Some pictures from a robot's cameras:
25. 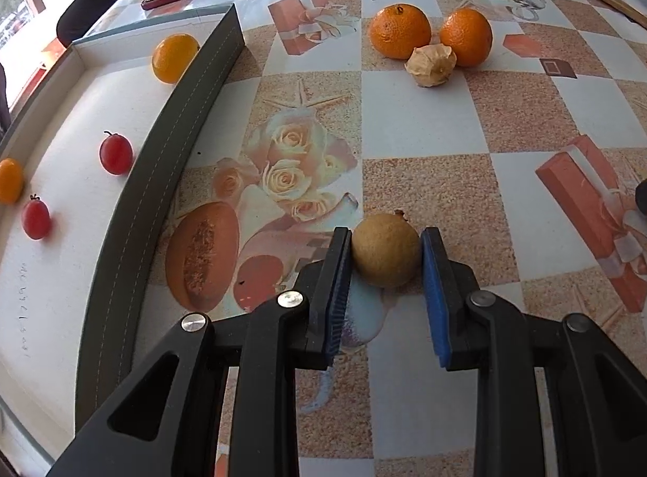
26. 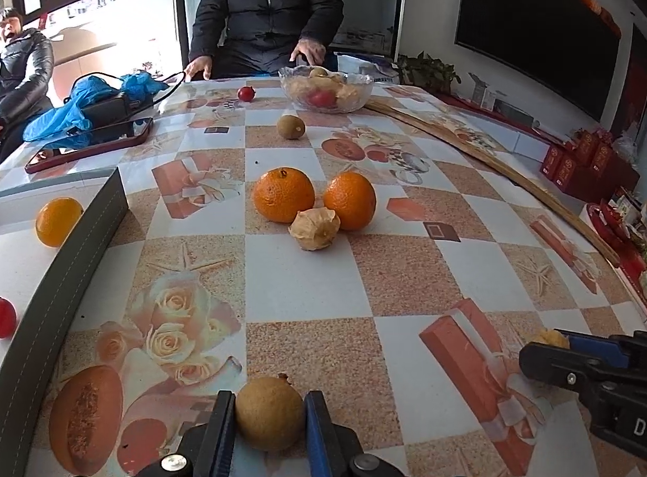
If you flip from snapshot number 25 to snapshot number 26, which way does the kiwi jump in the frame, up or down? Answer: down
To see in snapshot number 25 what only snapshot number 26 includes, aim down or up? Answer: up
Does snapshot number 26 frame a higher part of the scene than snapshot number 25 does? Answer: yes
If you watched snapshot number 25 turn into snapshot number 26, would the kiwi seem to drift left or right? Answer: left
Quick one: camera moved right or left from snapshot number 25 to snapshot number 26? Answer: right
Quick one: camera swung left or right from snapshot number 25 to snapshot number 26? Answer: right
